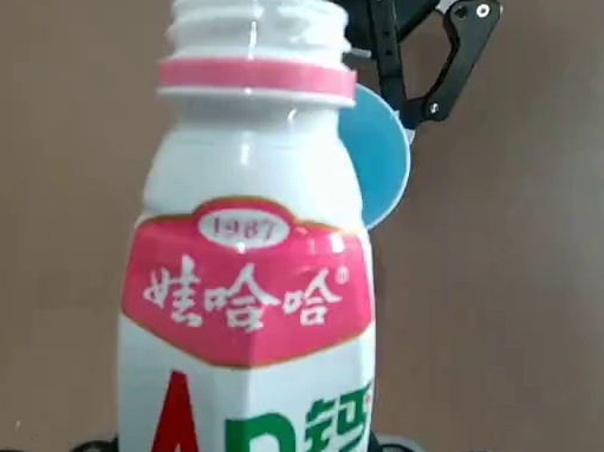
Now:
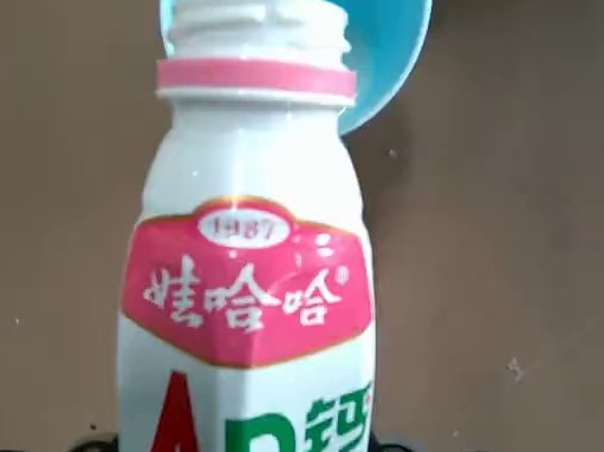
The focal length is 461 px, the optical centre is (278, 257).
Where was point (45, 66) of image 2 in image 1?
[94, 198]
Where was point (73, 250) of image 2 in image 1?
[93, 351]
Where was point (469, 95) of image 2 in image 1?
[422, 232]
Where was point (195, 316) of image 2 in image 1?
moved
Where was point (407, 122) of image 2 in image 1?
[379, 249]
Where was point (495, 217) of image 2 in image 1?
[452, 322]
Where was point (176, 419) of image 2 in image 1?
on the gripper
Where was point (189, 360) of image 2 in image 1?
moved
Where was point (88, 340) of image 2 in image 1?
hidden
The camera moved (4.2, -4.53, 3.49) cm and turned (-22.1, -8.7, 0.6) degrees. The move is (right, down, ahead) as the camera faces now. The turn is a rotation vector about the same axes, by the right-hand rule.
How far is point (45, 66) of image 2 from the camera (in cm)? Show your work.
Same point in image 1: (94, 198)
Lens distortion: small
Corrected for the turn = (94, 198) rotated by (22.1, 8.7, -0.6) degrees = (152, 8)
Parallax in x = 152 - 45 = 107 px
Pixels from centre = 152 - 278 = -126 px
Depth = (focal length · move right - pixels from centre · move ahead) / parallax = (461 · 4.2 - (-126) · 3.49) / 107 = (1936.2 - (-439.74)) / 107 = 2375.94 / 107 = 22.2 cm
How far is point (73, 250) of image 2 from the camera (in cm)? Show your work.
Same point in image 1: (93, 351)
Lens distortion: small
Corrected for the turn = (93, 351) rotated by (22.1, 8.7, -0.6) degrees = (171, 172)
Parallax in x = 171 - 73 = 98 px
Pixels from centre = 171 - 278 = -107 px
Depth = (focal length · move right - pixels from centre · move ahead) / parallax = (461 · 4.2 - (-107) · 3.49) / 98 = (1936.2 - (-373.43)) / 98 = 2309.63 / 98 = 23.6 cm
